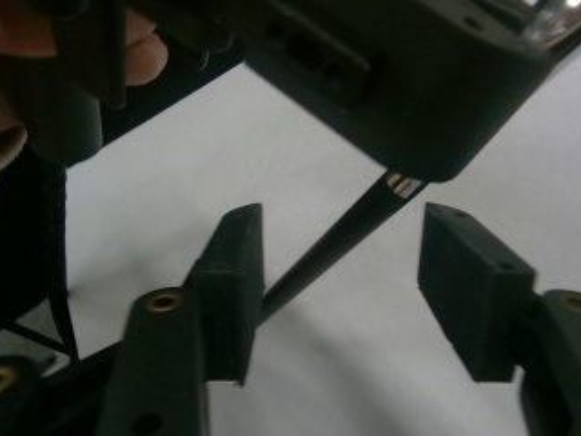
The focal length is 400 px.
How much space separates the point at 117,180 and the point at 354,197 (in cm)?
23.9

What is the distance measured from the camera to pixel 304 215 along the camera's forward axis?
241 millimetres

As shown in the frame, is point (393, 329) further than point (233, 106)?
No

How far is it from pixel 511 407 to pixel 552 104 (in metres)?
0.176

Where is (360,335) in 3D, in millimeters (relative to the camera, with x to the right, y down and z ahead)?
(31, 51, 170)

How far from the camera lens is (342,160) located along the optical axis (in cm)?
26.4

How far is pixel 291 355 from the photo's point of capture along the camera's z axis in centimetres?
17.8

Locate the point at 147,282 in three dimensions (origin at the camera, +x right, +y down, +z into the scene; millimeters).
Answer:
(-91, 41, 255)

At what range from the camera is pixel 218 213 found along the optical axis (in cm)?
27.9

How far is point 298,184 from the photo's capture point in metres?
0.264

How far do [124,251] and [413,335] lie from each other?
8.44 inches

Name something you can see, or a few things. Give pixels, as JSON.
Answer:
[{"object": "brush handle", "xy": [327, 251]}]

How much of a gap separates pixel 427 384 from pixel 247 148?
0.232 m

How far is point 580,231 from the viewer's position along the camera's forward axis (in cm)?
16.1

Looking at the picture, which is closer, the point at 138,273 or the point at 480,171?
the point at 480,171

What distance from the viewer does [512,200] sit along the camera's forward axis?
185mm

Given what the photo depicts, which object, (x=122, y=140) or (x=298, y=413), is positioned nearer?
(x=298, y=413)

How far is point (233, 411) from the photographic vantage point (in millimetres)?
171
